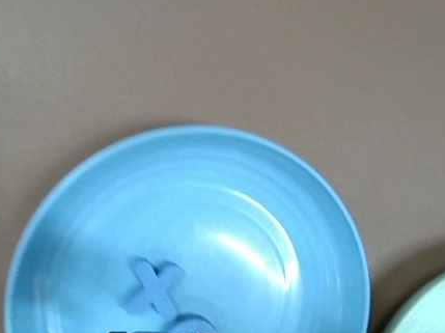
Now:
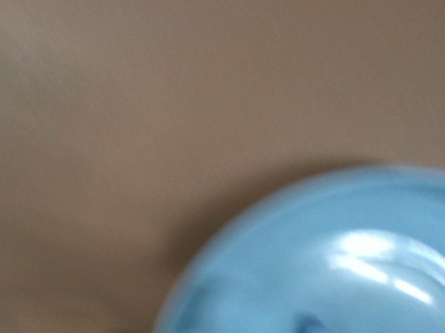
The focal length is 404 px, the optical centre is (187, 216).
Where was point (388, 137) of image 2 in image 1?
[235, 124]
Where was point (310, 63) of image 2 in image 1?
[179, 59]
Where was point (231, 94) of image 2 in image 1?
[115, 75]
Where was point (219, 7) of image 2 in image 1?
[111, 5]
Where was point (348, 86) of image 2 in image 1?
[206, 81]
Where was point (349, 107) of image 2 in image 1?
[206, 97]
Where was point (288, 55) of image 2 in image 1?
[162, 51]
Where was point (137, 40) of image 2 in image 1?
[41, 21]
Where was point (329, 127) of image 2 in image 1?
[190, 110]
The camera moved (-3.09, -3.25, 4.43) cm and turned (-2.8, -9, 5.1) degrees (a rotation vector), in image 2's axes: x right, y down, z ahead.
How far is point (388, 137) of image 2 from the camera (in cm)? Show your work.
Same point in image 1: (235, 124)
Lens distortion: small
Corrected for the turn = (235, 124) rotated by (2.8, 9, -5.1) degrees = (292, 93)
Disparity in x = 292 − 388 = -96 px
Pixels from centre = 292 − 187 = 105 px
Depth = (focal length × move right − pixels from centre × move ahead) ÷ disparity = (404 × (-3.09) − 105 × 4.43) ÷ (-96) = (-1248.36 − 465.15) ÷ (-96) = -1713.51 ÷ (-96) = 17.8 cm
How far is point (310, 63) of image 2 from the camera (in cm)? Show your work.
Same point in image 1: (179, 59)
Lens distortion: small
Corrected for the turn = (179, 59) rotated by (2.8, 9, -5.1) degrees = (228, 33)
Disparity in x = 228 − 310 = -82 px
Pixels from centre = 228 − 187 = 41 px
Depth = (focal length × move right − pixels from centre × move ahead) ÷ disparity = (404 × (-3.09) − 41 × 4.43) ÷ (-82) = (-1248.36 − 181.63) ÷ (-82) = -1429.99 ÷ (-82) = 17.4 cm
